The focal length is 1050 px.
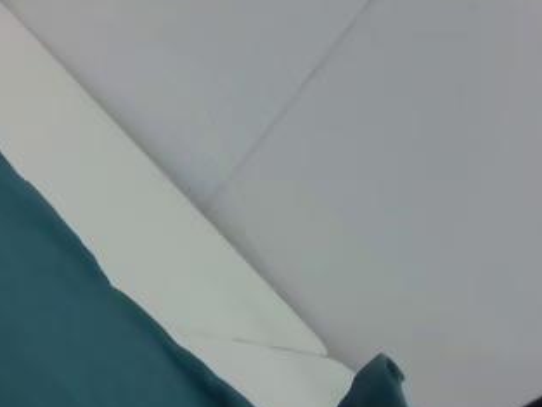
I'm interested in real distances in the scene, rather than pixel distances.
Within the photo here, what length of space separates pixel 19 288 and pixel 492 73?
48.4cm

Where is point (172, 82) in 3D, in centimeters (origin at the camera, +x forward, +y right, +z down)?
(102.9, -9.6, -11.8)

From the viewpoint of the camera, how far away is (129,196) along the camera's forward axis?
86.0 centimetres

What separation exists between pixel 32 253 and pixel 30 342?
108mm

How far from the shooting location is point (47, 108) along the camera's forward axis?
0.909 metres

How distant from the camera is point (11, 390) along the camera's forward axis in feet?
1.465

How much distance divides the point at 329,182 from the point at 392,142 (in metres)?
0.064

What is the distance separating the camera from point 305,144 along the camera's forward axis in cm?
95.4

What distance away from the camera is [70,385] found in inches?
19.30

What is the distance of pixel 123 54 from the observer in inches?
41.68

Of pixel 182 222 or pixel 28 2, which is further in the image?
pixel 28 2

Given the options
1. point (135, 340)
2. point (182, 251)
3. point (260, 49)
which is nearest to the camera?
point (135, 340)

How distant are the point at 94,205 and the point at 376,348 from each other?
10.85 inches

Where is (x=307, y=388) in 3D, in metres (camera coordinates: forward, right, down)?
(0.761, 0.026, 0.134)

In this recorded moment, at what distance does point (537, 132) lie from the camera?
86.0cm

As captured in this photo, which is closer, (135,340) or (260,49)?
(135,340)

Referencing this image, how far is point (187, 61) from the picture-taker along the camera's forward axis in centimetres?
102.4

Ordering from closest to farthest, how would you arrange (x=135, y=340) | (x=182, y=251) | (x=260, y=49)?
(x=135, y=340) < (x=182, y=251) < (x=260, y=49)

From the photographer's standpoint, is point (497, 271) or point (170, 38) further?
point (170, 38)

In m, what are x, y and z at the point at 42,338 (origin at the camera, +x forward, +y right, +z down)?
(0.511, -0.113, 0.067)

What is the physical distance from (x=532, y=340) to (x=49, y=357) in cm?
45.3

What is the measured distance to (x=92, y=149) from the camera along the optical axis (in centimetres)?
89.6

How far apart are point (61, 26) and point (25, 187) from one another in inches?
18.40
